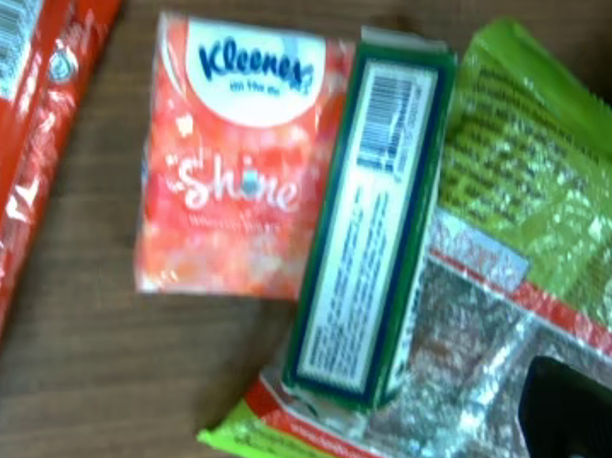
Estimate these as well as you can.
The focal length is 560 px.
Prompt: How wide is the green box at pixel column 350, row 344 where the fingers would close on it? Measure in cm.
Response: Best guess: 2.6 centimetres.

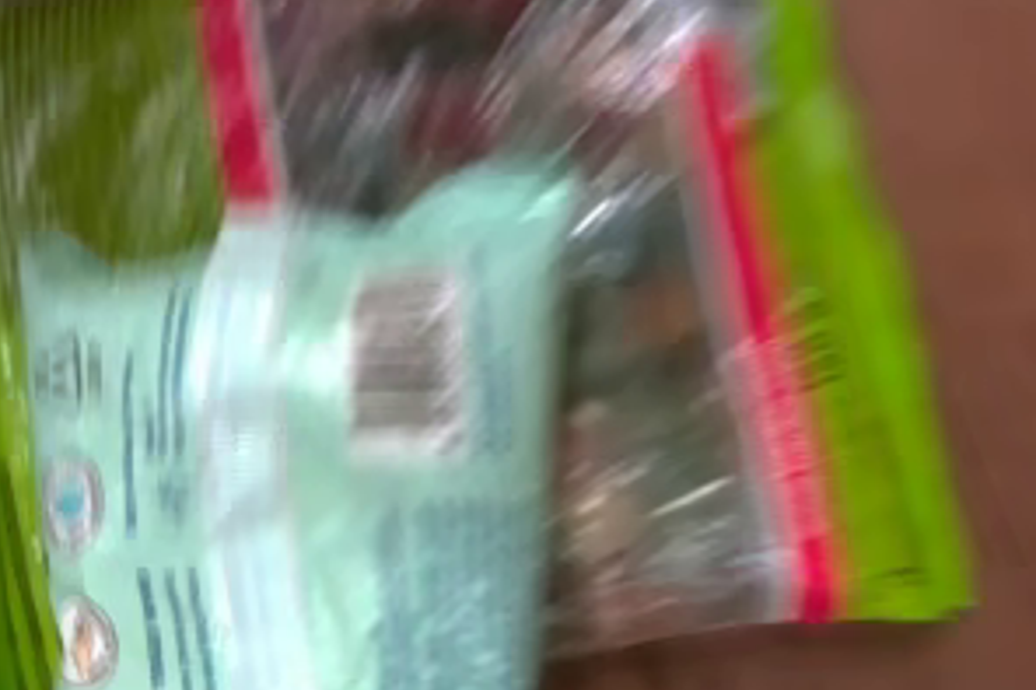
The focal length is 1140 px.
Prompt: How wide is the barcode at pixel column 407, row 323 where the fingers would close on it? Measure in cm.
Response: Best guess: 1.4 centimetres.

